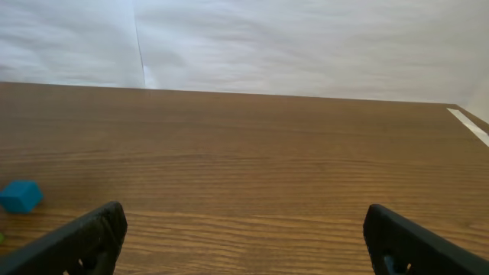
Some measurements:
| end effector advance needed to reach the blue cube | 14.5 cm |
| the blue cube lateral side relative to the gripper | left |
